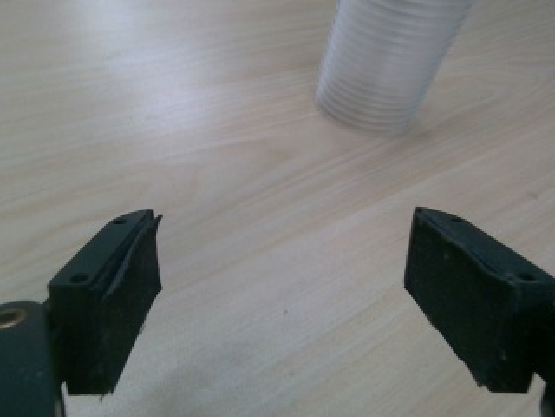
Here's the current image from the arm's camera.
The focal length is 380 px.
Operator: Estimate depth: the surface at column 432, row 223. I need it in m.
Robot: That's 0.093 meters.
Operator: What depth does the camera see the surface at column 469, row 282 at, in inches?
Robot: The camera is 3.1 inches from the surface at column 469, row 282.
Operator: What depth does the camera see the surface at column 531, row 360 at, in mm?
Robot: The camera is 73 millimeters from the surface at column 531, row 360.
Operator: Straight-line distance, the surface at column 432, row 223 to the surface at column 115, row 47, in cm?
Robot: It comes to 26.0 centimeters.
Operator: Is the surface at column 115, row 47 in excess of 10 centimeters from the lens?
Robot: Yes
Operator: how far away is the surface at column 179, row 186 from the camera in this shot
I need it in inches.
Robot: 7.5 inches, roughly.
